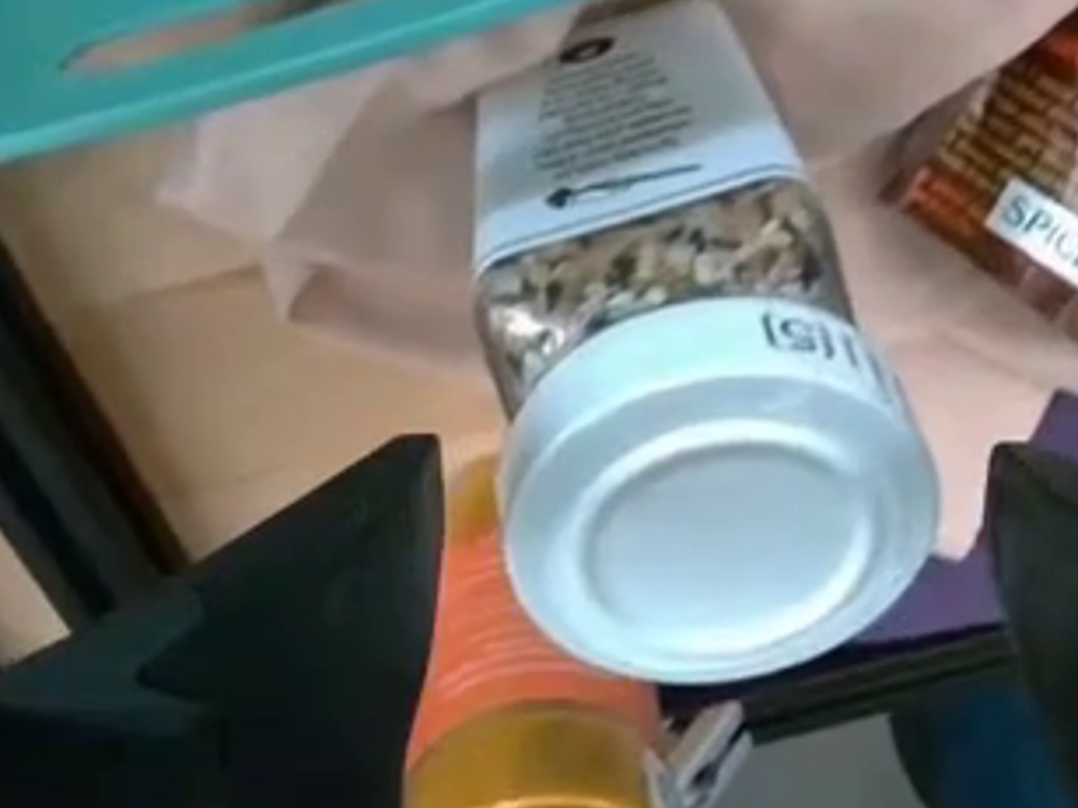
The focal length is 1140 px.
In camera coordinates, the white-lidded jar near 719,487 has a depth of 10.9 centimeters.
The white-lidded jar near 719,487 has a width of 3.8 centimeters.
